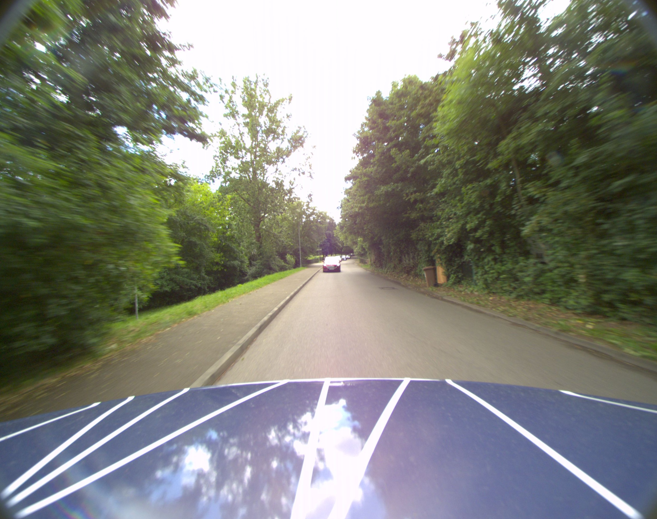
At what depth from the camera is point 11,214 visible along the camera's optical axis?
8.07ft

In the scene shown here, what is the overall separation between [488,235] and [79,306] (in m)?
8.67

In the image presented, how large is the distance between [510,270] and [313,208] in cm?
3375

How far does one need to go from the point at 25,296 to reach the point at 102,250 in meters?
1.01

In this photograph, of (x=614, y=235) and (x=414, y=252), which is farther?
(x=414, y=252)

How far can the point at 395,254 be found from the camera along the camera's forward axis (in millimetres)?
16135

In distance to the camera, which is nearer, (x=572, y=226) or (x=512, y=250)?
(x=572, y=226)

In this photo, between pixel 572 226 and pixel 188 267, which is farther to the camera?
pixel 188 267

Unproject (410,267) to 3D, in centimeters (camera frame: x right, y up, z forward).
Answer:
(500, -50, 1436)

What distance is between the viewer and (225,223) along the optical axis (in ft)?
107

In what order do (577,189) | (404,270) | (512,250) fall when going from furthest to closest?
1. (404,270)
2. (512,250)
3. (577,189)

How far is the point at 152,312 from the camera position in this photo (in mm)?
20534

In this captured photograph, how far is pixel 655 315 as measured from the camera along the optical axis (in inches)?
139

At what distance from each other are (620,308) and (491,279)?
3.11 m

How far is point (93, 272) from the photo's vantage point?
3.61 m

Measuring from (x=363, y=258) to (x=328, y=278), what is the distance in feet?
74.6

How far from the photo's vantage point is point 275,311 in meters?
7.02

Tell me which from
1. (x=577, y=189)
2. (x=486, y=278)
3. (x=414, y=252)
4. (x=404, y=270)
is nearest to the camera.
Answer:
(x=577, y=189)

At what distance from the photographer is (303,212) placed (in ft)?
127

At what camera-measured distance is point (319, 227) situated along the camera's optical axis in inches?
1465

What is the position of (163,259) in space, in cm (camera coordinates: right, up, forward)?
(-195, 0, 277)

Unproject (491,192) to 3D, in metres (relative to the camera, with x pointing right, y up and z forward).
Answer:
(4.45, 1.83, 6.44)

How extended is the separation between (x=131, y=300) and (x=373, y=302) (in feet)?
22.6
